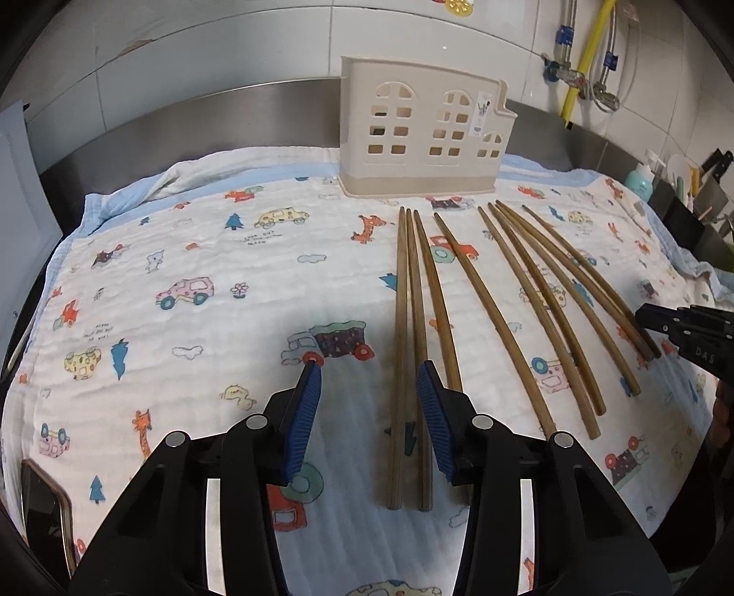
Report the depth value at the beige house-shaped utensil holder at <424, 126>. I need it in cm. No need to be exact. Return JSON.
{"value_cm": 23}
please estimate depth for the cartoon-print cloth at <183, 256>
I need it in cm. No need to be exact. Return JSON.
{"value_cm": 20}
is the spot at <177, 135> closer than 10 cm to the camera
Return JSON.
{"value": false}
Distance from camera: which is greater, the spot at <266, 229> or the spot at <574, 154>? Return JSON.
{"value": "spot at <574, 154>"}
